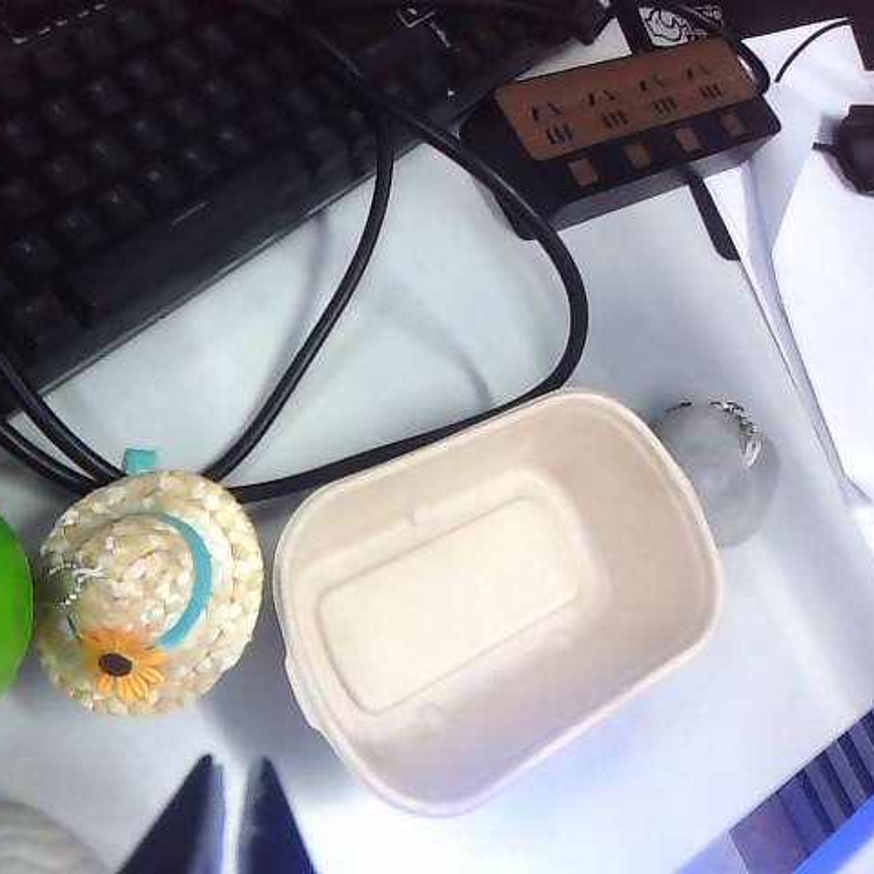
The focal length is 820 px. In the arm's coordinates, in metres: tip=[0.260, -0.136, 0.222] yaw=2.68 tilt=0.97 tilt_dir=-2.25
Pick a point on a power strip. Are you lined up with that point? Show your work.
Power strip: at (629, 101)
Spot straight below the gripper: (92, 801)
Error right in the picture ~ 0.231 m
Error up in the picture ~ 0.347 m
Picture right, in the arm's axes = (cos(yaw), sin(yaw)) = (cos(2.68), sin(2.68)) = (-0.895, 0.445)
Picture up, in the arm's axes = (-sin(yaw), cos(yaw)) = (-0.445, -0.895)
Move = error right * picture right + error up * picture up = 0.231 * (-0.895, 0.445) + 0.347 * (-0.445, -0.895) = (-0.361, -0.208) m
Goal = tip + move = (0.260, -0.136) + (-0.361, -0.208) = (-0.101, -0.344) m
Length of the move = sqrt((-0.361)**2 + (-0.208)**2) = 0.417 m
Lined up (within 0.02 m)? 0.417 >= 0.02, so no
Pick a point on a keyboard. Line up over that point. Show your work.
Keyboard: at (48, 182)
Spot straight below the gripper: (92, 801)
Error right in the picture ~ -0.045 m
Error up in the picture ~ 0.199 m
Picture right, in the arm's axes = (cos(yaw), sin(yaw)) = (cos(2.68), sin(2.68)) = (-0.895, 0.445)
Picture up, in the arm's axes = (-sin(yaw), cos(yaw)) = (-0.445, -0.895)
Move = error right * picture right + error up * picture up = -0.045 * (-0.895, 0.445) + 0.199 * (-0.445, -0.895) = (-0.048, -0.198) m
Goal = tip + move = (0.260, -0.136) + (-0.048, -0.198) = (0.212, -0.334) m
Length of the move = sqrt((-0.048)**2 + (-0.198)**2) = 0.204 m
Lined up before moving (within 0.02 m)? 0.204 >= 0.02, so no
